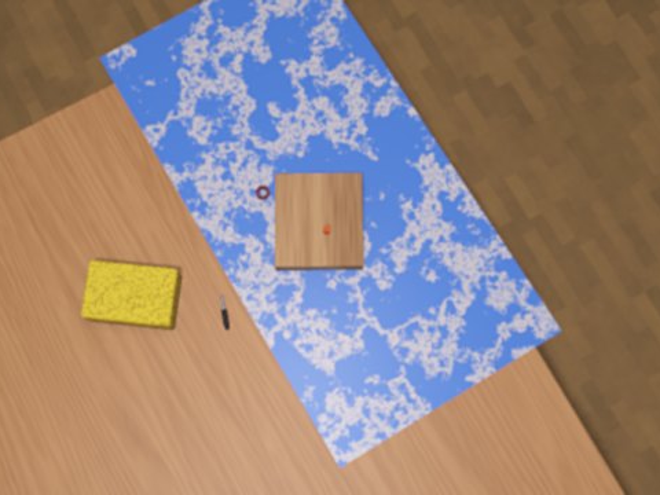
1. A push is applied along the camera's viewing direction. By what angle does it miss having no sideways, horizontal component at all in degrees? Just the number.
13
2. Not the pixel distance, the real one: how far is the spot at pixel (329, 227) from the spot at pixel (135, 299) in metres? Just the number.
0.241
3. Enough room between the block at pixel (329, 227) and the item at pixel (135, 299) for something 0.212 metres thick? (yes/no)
No.
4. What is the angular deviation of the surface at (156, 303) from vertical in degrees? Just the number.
90
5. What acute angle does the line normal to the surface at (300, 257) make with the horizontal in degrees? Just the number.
90
